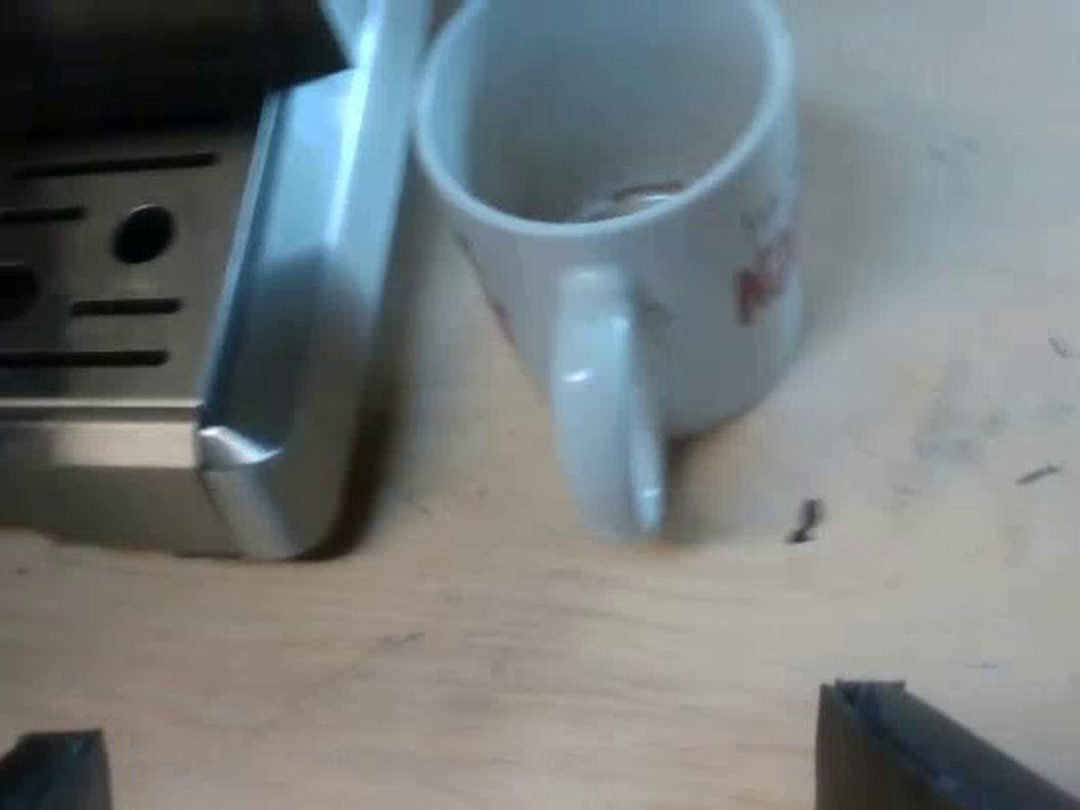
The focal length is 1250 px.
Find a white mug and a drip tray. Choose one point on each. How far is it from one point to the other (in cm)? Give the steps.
White mug: at (610, 142), depth ≈ 33.0 cm
Drip tray: at (95, 336), depth ≈ 32.9 cm
Offset in the image plane ≈ 14.5 cm
Depth offset = 33.0 − 32.9 = 0.1 cm
Straight-line distance = √(offset in the image plane² + depth offset²) = √(14.5² + 0.1²) = 14.5 cm
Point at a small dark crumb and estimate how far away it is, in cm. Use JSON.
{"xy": [815, 510], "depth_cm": 31.7}
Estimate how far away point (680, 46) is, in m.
0.297
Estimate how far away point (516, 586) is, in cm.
33.0
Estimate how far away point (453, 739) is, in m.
0.316
